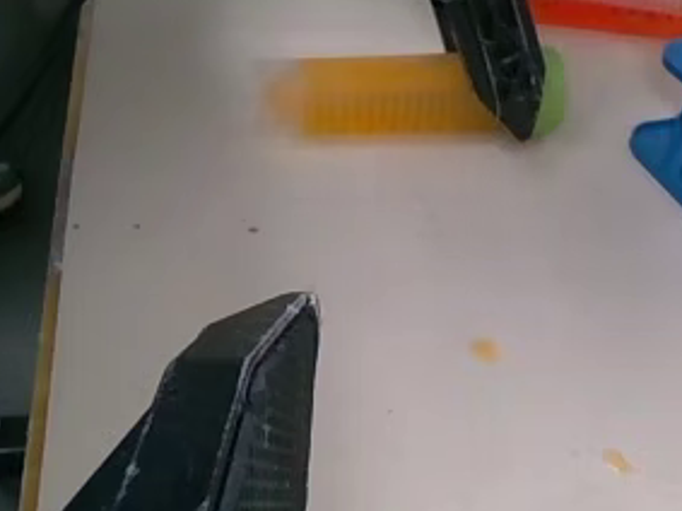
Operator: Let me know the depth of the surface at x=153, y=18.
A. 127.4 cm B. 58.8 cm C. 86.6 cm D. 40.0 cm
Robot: D
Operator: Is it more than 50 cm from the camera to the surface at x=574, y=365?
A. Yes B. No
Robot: B
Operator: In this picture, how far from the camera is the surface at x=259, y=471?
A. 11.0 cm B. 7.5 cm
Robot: B
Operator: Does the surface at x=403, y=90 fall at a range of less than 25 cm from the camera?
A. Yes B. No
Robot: B
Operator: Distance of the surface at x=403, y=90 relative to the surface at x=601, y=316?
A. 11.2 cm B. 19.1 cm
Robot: A
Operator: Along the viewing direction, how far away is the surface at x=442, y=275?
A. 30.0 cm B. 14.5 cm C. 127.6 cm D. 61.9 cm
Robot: A
